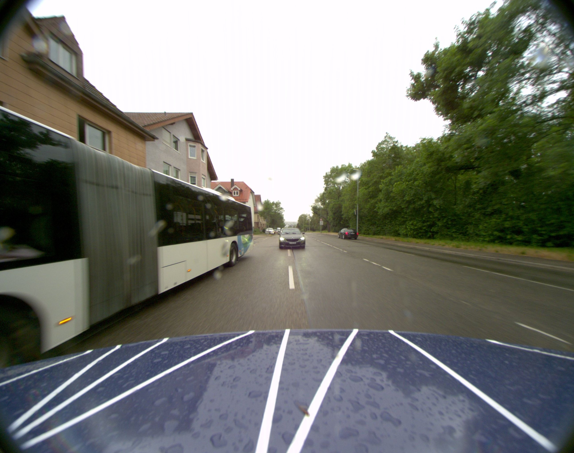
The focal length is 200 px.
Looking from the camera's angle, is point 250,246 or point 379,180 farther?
point 379,180

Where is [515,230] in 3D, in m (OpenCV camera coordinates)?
(14.56, 0.09, 12.93)

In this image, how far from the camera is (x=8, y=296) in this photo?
1.86 meters

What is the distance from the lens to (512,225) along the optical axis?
12995 mm

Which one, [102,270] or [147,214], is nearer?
[102,270]

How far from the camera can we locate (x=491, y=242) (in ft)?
46.9

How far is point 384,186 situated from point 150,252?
79.6 ft

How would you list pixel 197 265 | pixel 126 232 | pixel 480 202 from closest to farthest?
1. pixel 126 232
2. pixel 197 265
3. pixel 480 202

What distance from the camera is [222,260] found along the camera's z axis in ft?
23.1

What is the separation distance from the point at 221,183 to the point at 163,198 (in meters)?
46.4

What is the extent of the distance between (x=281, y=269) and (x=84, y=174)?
6.12 m

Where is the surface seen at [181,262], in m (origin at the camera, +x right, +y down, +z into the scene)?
(-2.47, 0.78, 4.66)

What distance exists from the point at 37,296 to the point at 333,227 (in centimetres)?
6038

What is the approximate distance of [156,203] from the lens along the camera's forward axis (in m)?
3.96

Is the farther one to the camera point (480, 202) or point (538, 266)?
point (480, 202)

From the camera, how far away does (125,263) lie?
3.29 m

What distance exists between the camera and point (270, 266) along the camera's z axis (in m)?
8.65

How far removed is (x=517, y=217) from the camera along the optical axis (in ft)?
42.8

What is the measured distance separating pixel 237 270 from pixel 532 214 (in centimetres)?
1728

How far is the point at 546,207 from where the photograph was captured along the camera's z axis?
1119cm

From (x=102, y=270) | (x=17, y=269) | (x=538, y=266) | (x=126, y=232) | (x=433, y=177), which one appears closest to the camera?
(x=17, y=269)

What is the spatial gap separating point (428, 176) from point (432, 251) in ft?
28.3

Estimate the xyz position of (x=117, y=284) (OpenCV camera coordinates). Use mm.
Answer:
(-2654, 869, 3129)
